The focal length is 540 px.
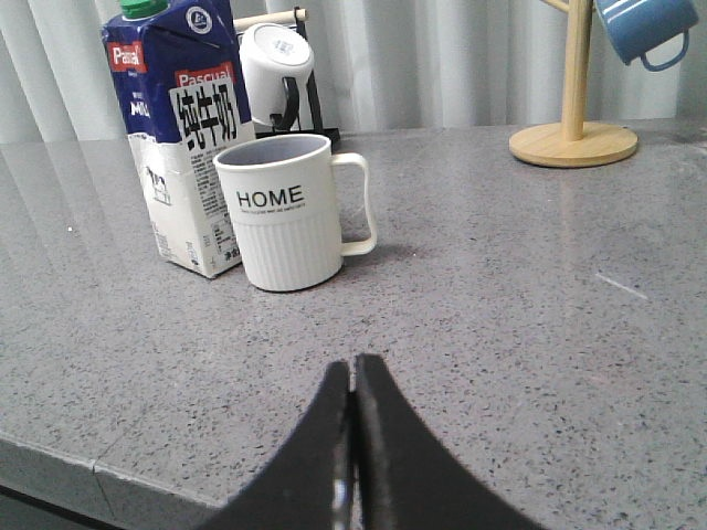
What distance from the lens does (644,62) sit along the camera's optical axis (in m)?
0.527

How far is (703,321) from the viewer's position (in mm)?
300

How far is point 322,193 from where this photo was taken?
14.53 inches

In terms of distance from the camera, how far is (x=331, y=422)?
8.6cm

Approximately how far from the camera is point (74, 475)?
0.275 meters

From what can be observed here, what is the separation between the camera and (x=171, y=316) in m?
0.386

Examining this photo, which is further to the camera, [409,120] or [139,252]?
[409,120]

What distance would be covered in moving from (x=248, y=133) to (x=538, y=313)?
24.6 cm

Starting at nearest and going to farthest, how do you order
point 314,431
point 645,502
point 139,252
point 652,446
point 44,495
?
point 314,431
point 645,502
point 652,446
point 44,495
point 139,252

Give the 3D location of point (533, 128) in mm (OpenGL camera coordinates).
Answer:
(213, 144, -637)

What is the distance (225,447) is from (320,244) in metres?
0.160

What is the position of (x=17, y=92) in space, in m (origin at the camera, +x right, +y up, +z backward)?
(-0.666, 0.320, -1.097)

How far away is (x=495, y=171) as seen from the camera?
22.33 inches

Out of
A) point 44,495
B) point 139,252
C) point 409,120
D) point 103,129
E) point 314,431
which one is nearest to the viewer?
point 314,431

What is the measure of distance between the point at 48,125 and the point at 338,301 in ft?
3.227

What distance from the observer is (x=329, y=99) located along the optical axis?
823mm

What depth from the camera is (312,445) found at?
8.0 centimetres

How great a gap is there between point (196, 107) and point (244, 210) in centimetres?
8.3

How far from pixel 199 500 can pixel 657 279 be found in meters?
0.293

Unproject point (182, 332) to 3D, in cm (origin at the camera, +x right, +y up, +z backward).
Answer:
(-11.2, -5.4, -36.4)

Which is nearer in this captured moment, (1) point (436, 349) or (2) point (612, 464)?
(2) point (612, 464)

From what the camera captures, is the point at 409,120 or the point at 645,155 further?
the point at 409,120

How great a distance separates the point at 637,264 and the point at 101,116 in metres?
0.991
